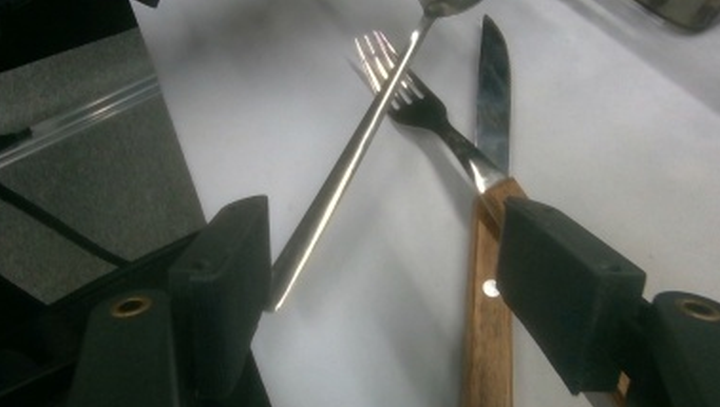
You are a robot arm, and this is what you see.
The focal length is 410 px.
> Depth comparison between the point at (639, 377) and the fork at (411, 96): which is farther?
fork at (411, 96)
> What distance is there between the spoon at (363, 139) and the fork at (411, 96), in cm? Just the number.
3.3
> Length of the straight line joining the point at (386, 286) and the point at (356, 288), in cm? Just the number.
1.1
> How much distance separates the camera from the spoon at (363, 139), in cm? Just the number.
18.7
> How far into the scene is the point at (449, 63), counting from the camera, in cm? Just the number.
20.6
